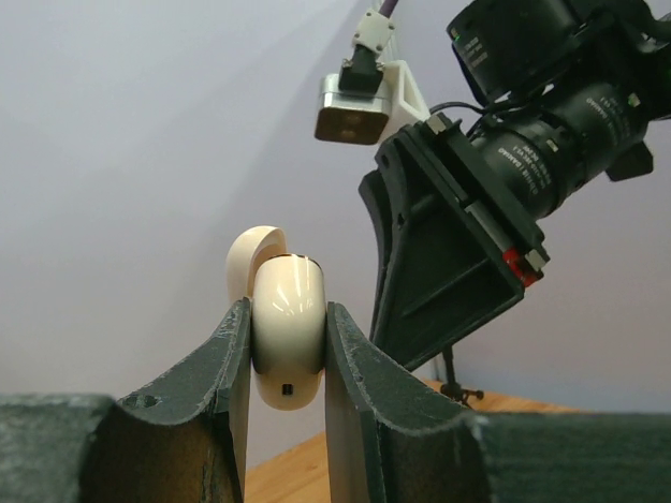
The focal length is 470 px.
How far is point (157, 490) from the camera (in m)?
0.050
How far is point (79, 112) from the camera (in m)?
0.666
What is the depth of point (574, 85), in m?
0.249
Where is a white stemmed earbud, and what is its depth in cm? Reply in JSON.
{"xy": [273, 276], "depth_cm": 13.4}
